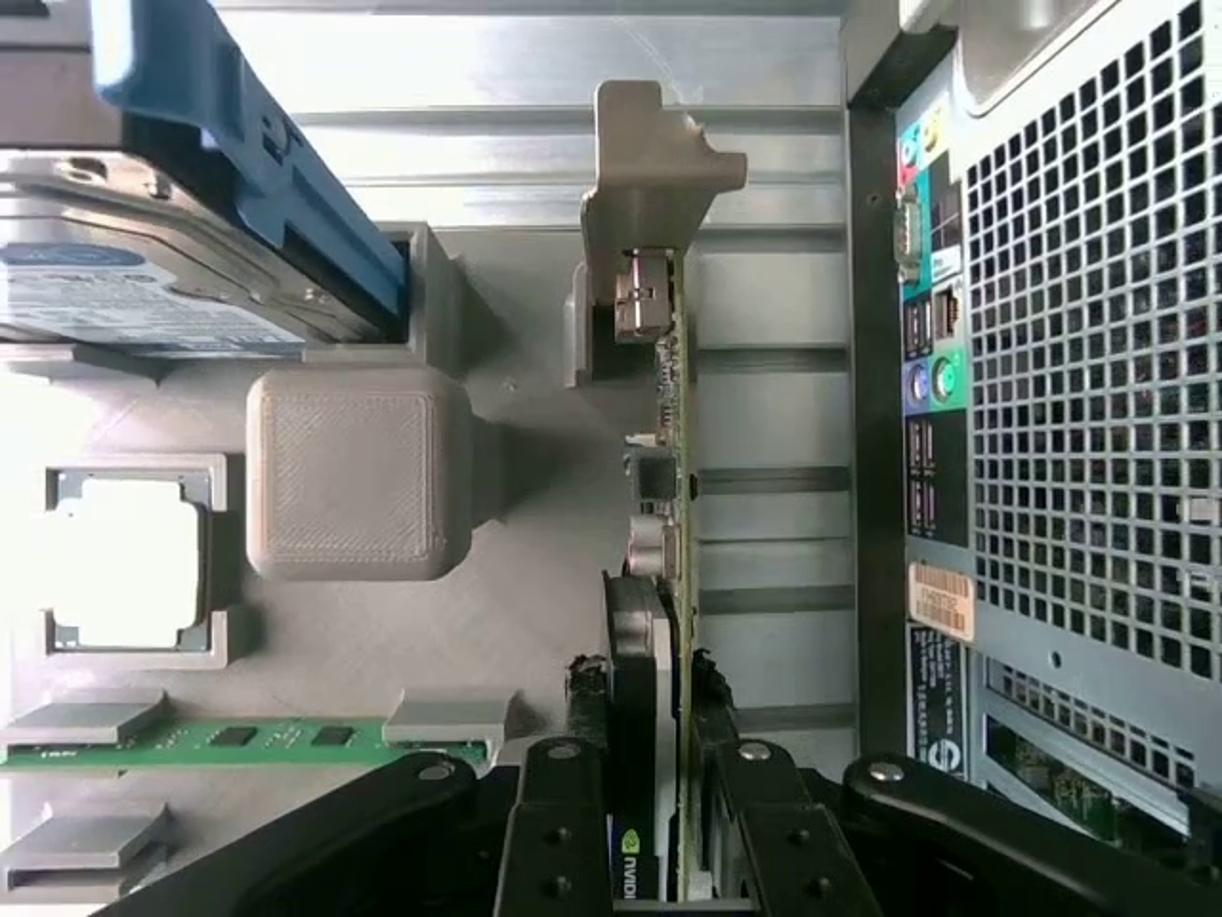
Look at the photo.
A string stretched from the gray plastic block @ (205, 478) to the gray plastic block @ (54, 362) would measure 5 cm.
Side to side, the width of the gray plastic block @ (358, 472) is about 3 cm.
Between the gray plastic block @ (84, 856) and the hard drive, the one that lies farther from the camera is the gray plastic block.
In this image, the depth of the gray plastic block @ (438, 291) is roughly 21 cm.
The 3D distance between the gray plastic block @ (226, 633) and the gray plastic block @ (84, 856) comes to 7 cm.
